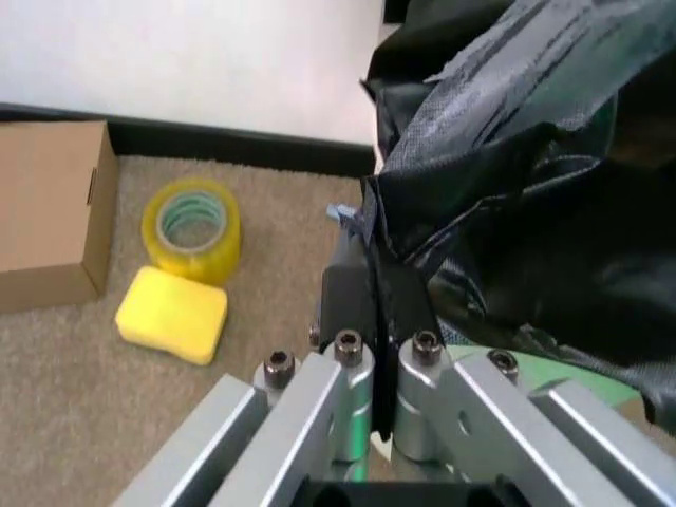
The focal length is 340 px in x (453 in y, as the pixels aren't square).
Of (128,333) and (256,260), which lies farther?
(256,260)

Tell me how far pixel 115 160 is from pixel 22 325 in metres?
0.21

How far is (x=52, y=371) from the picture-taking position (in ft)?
1.21

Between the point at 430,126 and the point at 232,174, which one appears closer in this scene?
the point at 430,126

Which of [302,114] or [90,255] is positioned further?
[302,114]

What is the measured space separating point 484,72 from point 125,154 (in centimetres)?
57.7

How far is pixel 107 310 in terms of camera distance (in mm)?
414

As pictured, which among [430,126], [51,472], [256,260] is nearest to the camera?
[430,126]

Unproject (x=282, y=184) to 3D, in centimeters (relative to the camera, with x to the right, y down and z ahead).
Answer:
(-9.1, -8.8, 56.5)

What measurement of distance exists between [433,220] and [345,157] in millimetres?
457

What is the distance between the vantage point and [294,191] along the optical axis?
56.4 centimetres

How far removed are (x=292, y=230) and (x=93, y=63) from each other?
32.3 cm

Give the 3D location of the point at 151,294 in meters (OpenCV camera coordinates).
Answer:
(-0.222, 0.035, 0.403)

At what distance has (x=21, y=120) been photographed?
1.640 feet

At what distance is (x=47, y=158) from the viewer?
438 millimetres

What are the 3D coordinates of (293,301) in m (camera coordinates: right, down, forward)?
(-0.061, 0.047, 0.469)

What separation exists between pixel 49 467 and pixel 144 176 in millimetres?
317

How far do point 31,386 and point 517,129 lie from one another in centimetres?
47.7

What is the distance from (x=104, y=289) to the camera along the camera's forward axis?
0.42m

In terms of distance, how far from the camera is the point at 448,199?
132 millimetres

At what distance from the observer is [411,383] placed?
0.09 m

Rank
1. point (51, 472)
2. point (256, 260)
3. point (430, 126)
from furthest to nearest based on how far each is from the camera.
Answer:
point (256, 260) → point (51, 472) → point (430, 126)

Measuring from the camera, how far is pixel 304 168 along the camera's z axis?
0.58 metres
